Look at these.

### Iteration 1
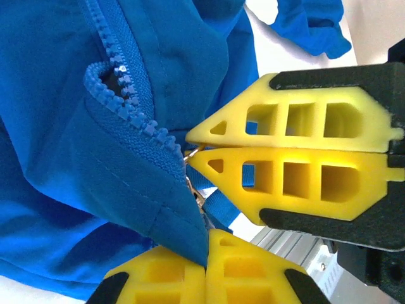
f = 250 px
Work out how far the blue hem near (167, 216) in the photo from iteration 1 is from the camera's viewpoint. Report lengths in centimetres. 7 centimeters
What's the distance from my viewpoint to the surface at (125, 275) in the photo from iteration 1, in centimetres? 6 centimeters

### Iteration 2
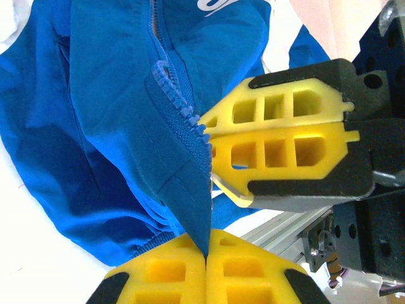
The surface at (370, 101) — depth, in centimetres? 9 centimeters
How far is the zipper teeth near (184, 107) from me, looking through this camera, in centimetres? 8 centimeters
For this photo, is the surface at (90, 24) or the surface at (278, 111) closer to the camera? The surface at (278, 111)
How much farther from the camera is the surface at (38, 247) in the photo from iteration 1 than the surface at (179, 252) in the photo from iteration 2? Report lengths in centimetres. 4 centimeters
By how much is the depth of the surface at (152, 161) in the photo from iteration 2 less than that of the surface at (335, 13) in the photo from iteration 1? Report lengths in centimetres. 29 centimeters
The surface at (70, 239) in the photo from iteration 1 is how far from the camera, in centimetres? 12 centimeters
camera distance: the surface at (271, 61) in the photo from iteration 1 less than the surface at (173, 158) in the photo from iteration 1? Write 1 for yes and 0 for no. 0
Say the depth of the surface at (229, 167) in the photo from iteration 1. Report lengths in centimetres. 8 centimeters
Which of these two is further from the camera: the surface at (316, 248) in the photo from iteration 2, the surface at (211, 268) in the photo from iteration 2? The surface at (316, 248) in the photo from iteration 2
